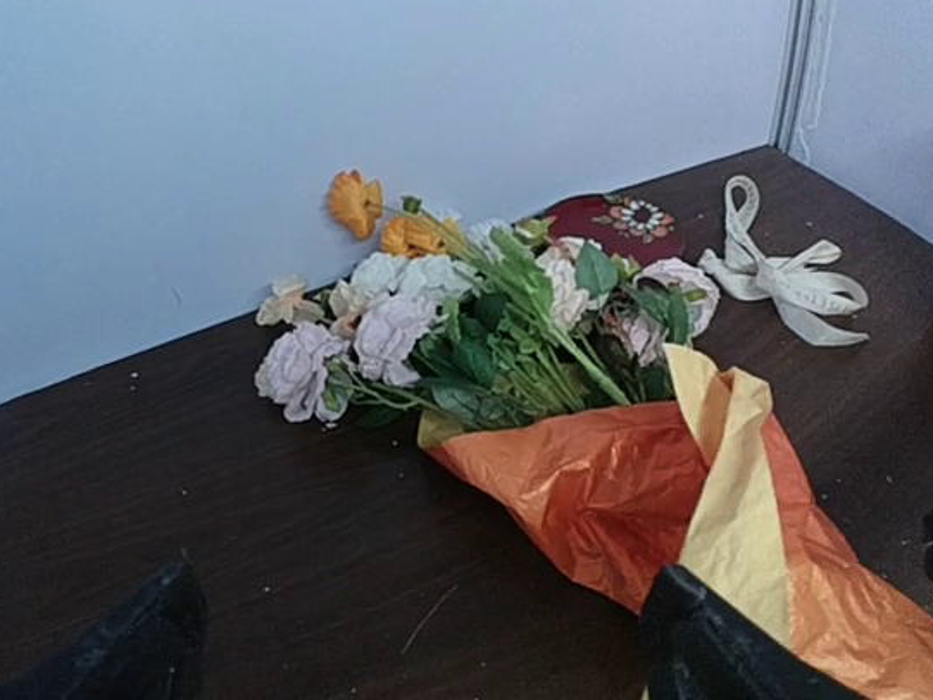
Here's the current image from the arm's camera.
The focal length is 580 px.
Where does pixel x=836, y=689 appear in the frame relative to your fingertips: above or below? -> below
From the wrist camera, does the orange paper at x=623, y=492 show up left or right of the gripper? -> right
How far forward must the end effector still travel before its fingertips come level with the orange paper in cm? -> 18.3
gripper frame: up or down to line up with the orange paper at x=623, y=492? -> down
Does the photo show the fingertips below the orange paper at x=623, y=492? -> yes
